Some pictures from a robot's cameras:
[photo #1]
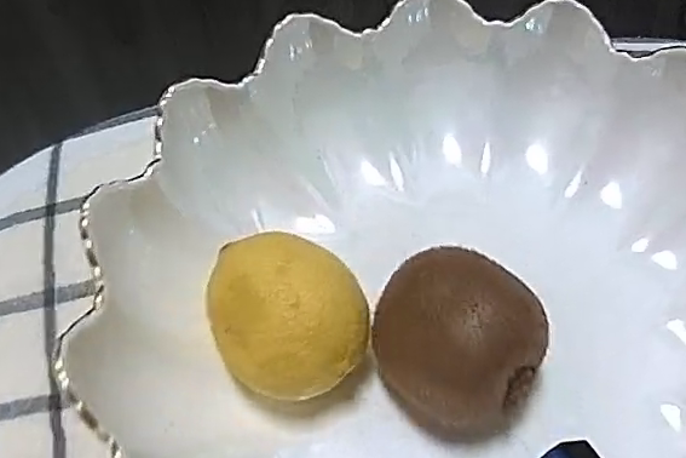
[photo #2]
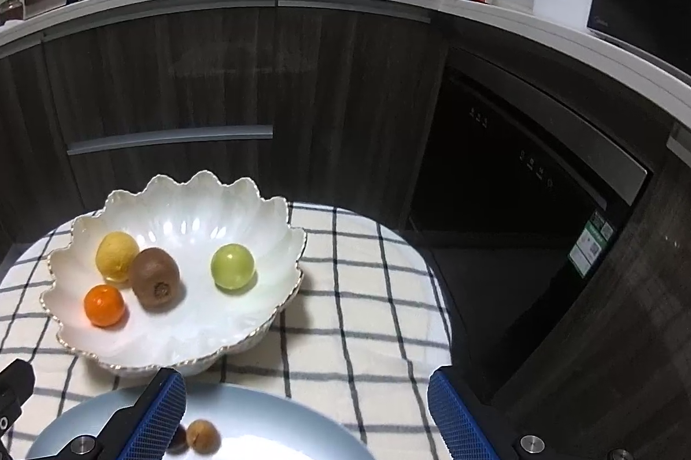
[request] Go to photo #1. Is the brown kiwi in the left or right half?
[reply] Right
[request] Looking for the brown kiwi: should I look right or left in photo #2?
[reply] Left
